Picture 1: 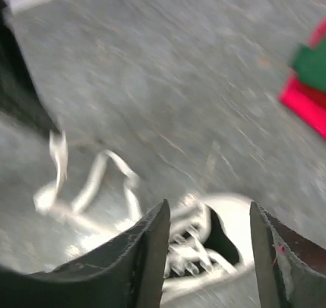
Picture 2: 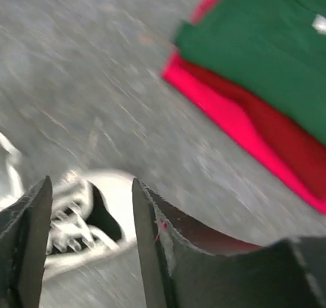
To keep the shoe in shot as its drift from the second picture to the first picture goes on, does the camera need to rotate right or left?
right
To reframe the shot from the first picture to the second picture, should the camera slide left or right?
right
